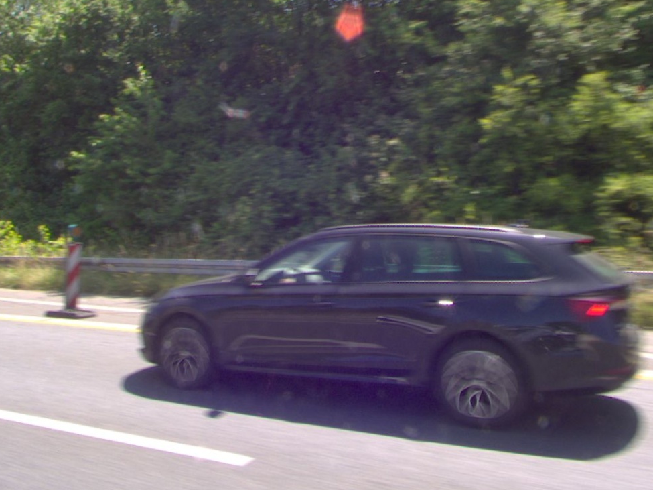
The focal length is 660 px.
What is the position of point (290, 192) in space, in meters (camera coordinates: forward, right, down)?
(15.49, -0.87, -1.19)

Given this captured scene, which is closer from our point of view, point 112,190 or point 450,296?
point 450,296

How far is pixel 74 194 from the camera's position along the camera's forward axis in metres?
20.2

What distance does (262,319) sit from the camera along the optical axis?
5658mm

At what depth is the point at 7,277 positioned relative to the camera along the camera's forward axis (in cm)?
1639

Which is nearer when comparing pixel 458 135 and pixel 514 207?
pixel 514 207

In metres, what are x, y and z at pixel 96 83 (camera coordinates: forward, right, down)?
(22.32, -8.02, -5.38)

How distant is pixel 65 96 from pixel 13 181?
3544mm

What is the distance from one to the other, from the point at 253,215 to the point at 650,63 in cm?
924

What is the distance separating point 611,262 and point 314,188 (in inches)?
452

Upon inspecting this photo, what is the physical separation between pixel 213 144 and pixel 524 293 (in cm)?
1552

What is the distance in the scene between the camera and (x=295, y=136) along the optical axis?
1879cm

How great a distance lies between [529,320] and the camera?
4.75 meters

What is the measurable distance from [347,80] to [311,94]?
1421mm

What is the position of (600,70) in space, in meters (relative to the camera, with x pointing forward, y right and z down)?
(14.20, 5.84, -3.60)

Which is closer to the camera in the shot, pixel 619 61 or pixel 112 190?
pixel 619 61

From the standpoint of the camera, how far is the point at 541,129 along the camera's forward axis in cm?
1292

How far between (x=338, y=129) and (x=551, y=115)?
6.08 metres

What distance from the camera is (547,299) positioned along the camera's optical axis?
4710 millimetres

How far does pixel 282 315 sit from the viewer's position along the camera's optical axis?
218 inches

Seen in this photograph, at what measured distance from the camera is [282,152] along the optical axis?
18.0m

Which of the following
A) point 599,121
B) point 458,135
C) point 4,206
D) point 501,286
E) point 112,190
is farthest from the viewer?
point 4,206

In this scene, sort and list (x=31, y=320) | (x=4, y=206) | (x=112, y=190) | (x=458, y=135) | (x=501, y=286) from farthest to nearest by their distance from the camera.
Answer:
(x=4, y=206) > (x=112, y=190) > (x=458, y=135) > (x=31, y=320) > (x=501, y=286)
